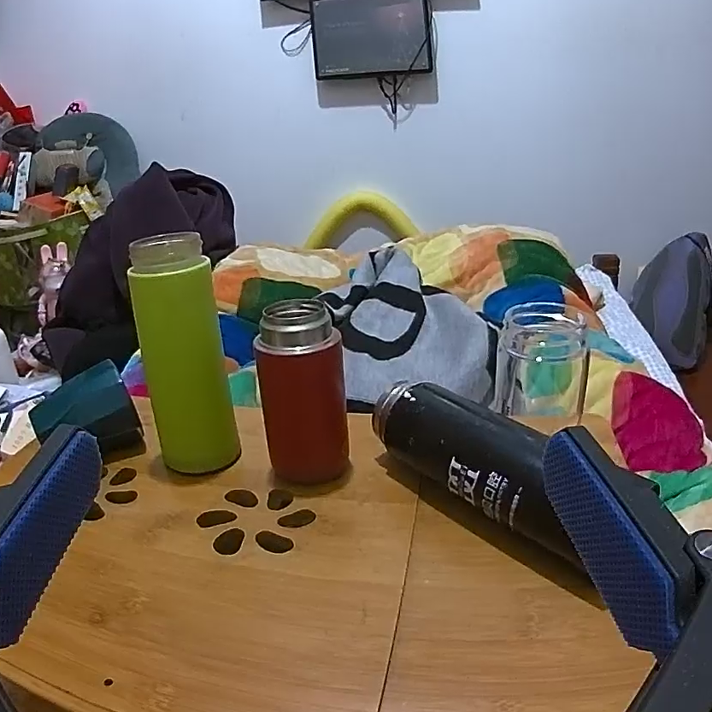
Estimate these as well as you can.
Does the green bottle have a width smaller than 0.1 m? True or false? true
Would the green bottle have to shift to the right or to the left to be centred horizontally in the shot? right
